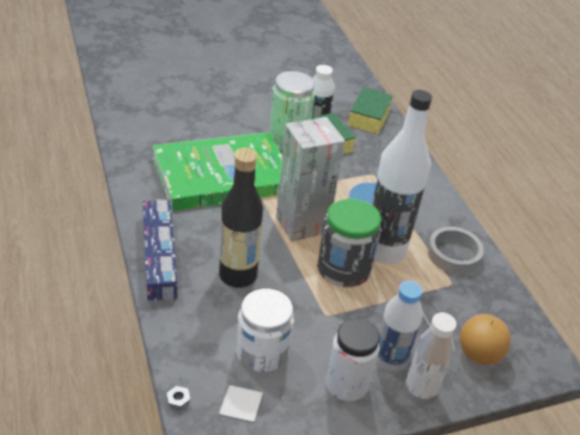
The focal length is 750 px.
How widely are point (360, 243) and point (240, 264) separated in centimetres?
18.1

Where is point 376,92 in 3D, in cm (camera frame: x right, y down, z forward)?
(17.9, -26.0, 155.5)

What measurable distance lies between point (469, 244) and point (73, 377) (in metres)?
1.199

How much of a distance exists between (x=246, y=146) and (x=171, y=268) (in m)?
0.344

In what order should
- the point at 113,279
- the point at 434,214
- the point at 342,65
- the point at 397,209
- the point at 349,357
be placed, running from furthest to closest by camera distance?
the point at 113,279
the point at 342,65
the point at 434,214
the point at 397,209
the point at 349,357

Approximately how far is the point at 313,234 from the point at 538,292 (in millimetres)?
1394

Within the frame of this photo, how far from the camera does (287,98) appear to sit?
1353 mm

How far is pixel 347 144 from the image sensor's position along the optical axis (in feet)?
4.699

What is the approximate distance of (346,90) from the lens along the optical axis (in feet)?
5.330

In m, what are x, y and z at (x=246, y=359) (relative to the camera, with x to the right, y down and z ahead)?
(-0.058, 0.193, 1.030)

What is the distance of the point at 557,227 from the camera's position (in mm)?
2657

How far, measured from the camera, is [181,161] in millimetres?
1334

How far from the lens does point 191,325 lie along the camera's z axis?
43.13 inches

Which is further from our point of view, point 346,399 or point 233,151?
point 233,151

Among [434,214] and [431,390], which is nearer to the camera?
[431,390]

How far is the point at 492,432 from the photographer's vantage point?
1.976 metres

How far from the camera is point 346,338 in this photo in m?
0.957

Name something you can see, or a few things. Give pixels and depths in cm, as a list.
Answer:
- jar [348, 243]: 110.9 cm
- bottle [400, 328]: 100.1 cm
